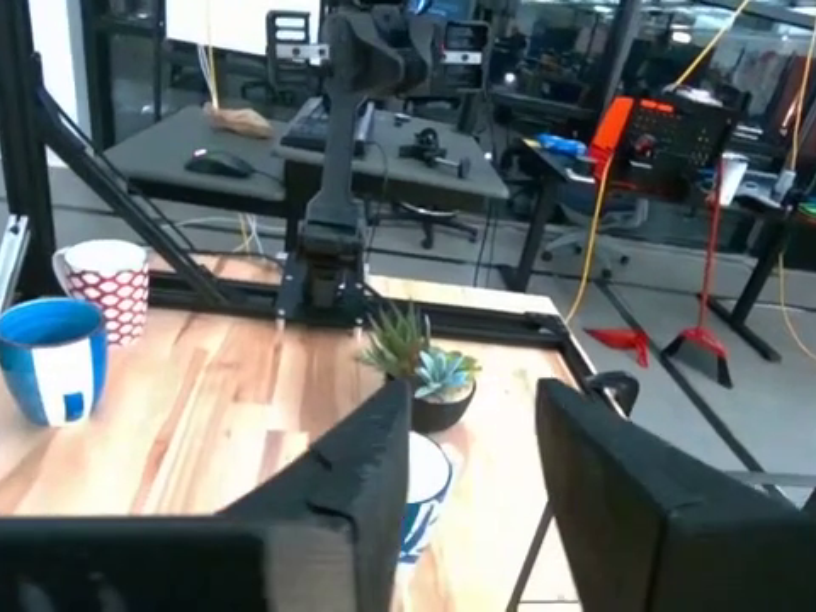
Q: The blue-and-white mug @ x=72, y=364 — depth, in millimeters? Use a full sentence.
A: The range from the camera to the blue-and-white mug @ x=72, y=364 is 482 millimeters.
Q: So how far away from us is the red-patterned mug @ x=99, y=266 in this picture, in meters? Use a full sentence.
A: The red-patterned mug @ x=99, y=266 sits 0.598 meters from the camera.
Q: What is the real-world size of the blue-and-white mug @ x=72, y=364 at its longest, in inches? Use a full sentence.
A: At its longest, the blue-and-white mug @ x=72, y=364 measures roughly 4.7 inches.
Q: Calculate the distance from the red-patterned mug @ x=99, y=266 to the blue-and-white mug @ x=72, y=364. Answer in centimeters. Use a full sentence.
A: In the real scene, the red-patterned mug @ x=99, y=266 and the blue-and-white mug @ x=72, y=364 are separated by 15.7 centimeters, point to point.
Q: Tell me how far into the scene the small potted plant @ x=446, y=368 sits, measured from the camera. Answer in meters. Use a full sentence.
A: The small potted plant @ x=446, y=368 has a depth from the camera of 0.578 meters.
